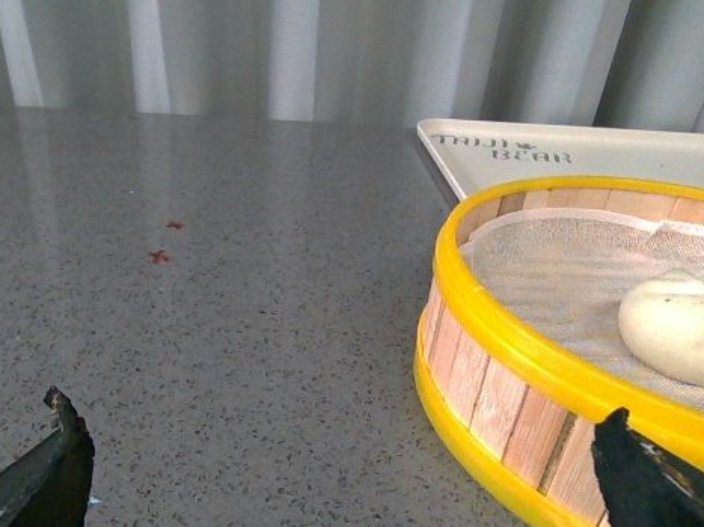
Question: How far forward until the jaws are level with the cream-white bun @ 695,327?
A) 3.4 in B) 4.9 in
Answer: B

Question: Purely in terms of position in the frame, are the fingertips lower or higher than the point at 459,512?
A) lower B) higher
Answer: B

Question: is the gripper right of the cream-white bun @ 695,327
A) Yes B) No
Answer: B

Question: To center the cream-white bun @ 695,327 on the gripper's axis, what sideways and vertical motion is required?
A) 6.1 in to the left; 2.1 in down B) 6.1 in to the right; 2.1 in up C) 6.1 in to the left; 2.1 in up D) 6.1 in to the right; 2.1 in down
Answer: D

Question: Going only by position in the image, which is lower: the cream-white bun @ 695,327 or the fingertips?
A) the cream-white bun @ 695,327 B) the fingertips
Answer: B

